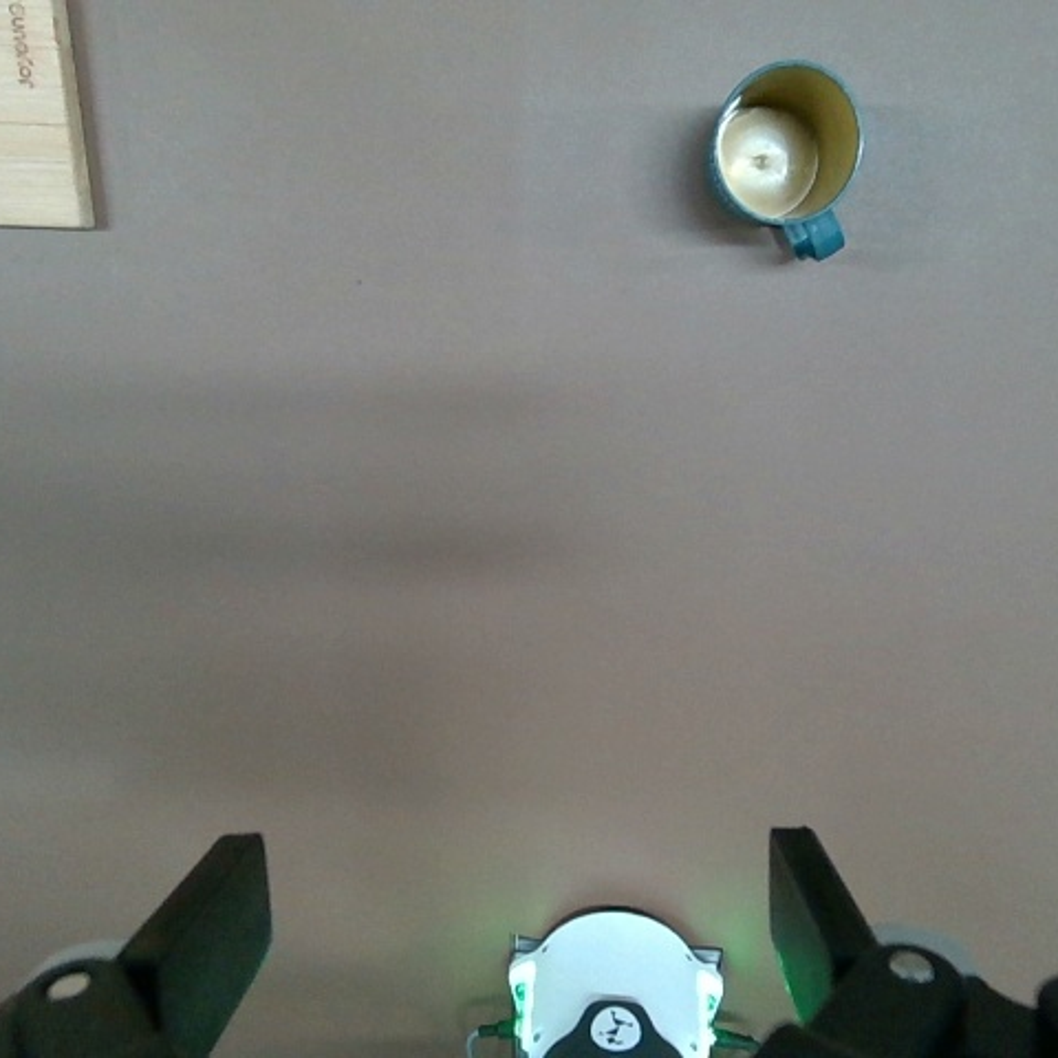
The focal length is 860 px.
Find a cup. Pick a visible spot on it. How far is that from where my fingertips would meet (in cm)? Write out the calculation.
Where the fingertips would meet: at (522, 843), depth ≈ 16.4 cm
Cup: at (785, 148), depth ≈ 54.9 cm
Forward = object depth - fingertip depth = 54.9 - 16.4 = 38.5 cm
Right of the fingertips ≈ 14.5 cm
Down from the fingertips ≈ -30.8 cm
Distance = √(forward² + right² + down²) = √(38.5² + 14.5² + (-30.8)²) = 51.4 cm
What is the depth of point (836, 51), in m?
0.530
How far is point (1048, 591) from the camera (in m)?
0.631
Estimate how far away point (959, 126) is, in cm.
53.9
